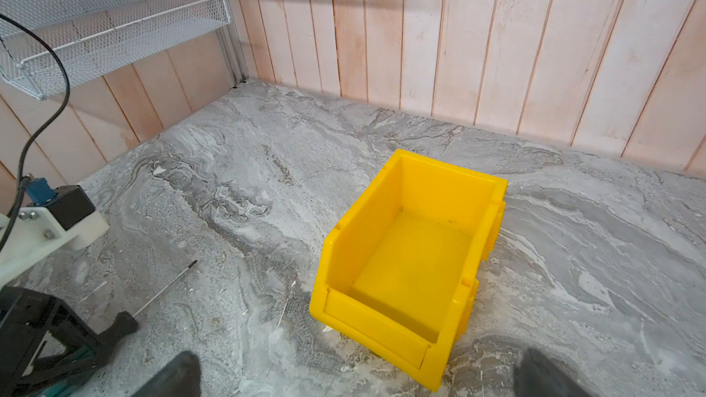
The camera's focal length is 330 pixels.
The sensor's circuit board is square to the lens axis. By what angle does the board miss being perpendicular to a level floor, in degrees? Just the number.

43

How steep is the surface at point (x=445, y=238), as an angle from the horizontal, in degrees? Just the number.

2

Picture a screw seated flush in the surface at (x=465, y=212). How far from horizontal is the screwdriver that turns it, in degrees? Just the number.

1

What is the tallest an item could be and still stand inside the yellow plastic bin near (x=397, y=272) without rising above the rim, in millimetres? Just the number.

76

